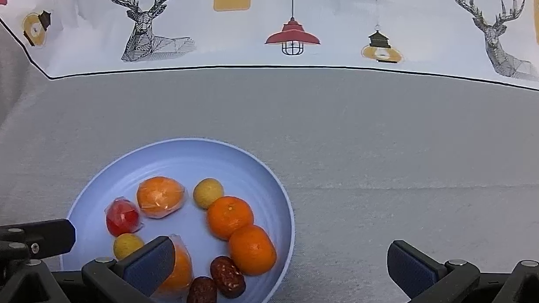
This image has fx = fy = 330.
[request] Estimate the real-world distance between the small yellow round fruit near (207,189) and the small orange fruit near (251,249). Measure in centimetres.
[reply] About 7.5 centimetres.
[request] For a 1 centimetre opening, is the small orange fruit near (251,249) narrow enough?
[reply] No.
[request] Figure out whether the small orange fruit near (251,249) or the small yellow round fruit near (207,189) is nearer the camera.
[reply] The small orange fruit.
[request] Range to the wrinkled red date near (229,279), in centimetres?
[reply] About 22.5 centimetres.
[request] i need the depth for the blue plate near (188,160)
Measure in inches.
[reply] About 12.2 inches.
